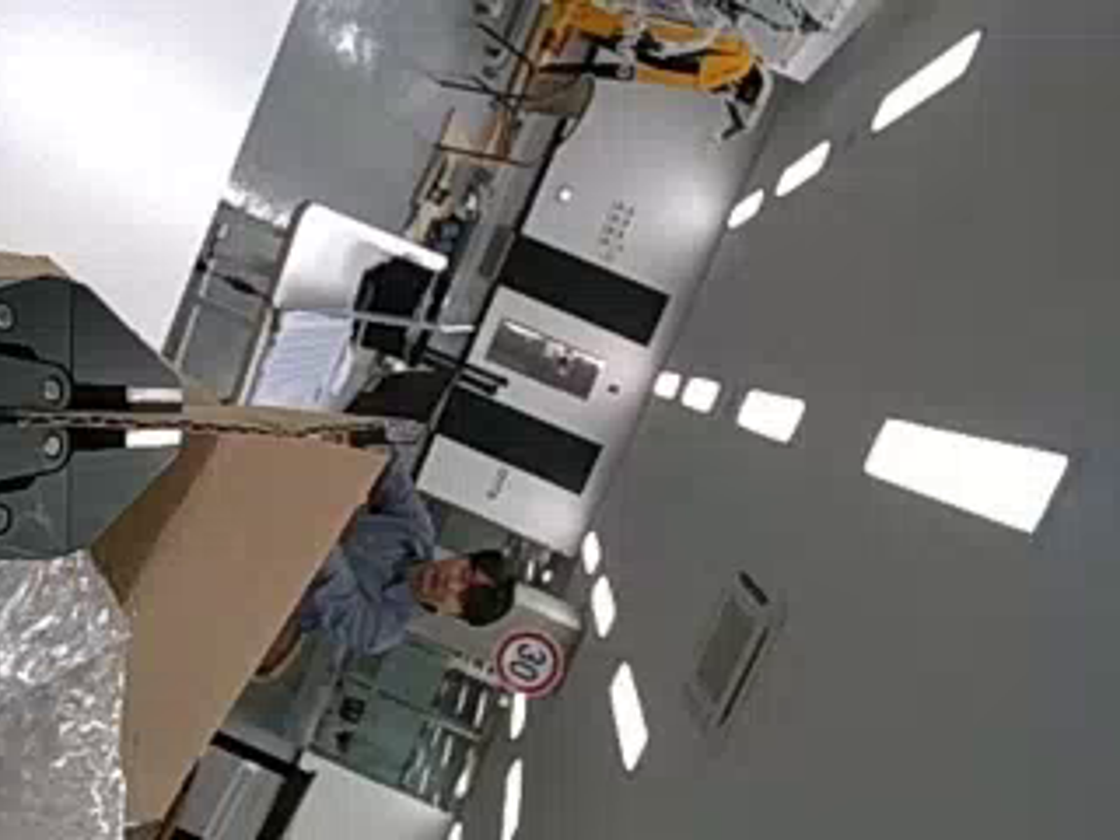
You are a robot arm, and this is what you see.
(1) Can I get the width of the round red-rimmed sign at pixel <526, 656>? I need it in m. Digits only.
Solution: 0.4
